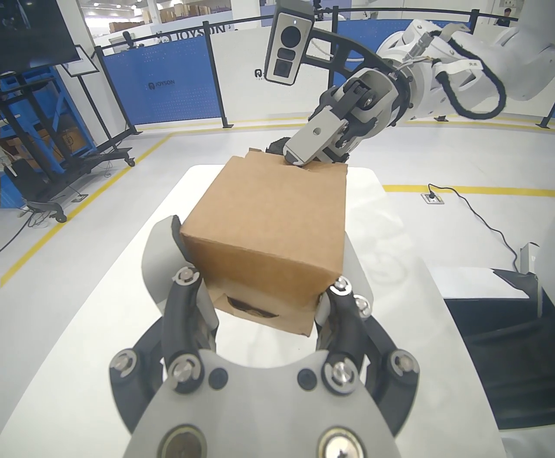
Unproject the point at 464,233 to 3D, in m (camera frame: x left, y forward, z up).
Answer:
(-1.200, 1.187, -0.003)

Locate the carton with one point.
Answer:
(269, 217)

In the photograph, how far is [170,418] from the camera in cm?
5.0

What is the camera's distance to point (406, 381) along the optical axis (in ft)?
0.204

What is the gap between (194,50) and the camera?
2.414 metres

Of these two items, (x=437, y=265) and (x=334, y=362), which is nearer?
(x=334, y=362)

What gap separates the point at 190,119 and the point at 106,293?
10.931 ft

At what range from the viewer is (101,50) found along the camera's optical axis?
2.499m

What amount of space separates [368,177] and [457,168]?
176.9 cm

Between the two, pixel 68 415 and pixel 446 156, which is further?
pixel 446 156

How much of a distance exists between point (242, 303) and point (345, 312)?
6.5cm

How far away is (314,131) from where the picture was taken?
0.154 meters

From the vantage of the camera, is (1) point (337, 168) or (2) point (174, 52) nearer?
(1) point (337, 168)

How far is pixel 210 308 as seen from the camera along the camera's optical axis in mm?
94

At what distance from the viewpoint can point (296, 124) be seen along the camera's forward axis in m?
2.756

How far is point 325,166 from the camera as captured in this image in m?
0.143

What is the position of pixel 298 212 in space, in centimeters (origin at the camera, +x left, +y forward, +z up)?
(-1.7, 10.7, 1.1)

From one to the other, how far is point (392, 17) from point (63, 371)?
3.528 metres
